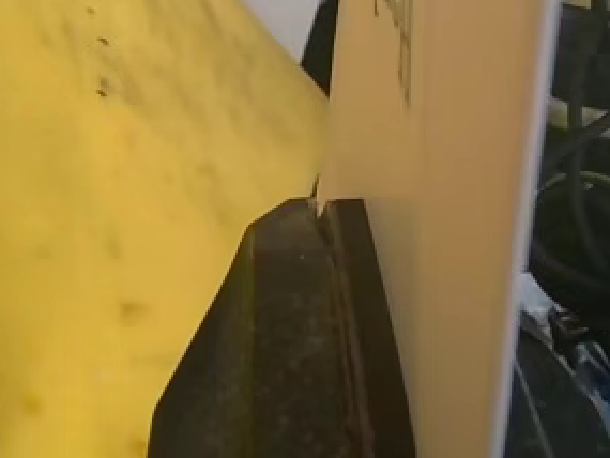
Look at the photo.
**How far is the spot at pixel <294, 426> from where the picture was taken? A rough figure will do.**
Roughly 6 centimeters

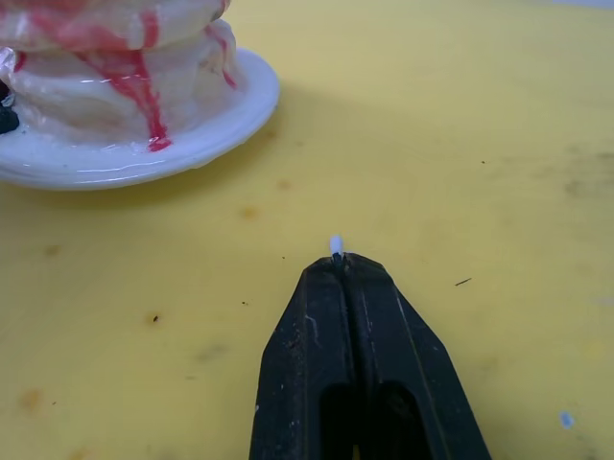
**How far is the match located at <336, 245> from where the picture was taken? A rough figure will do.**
Roughly 11 centimeters

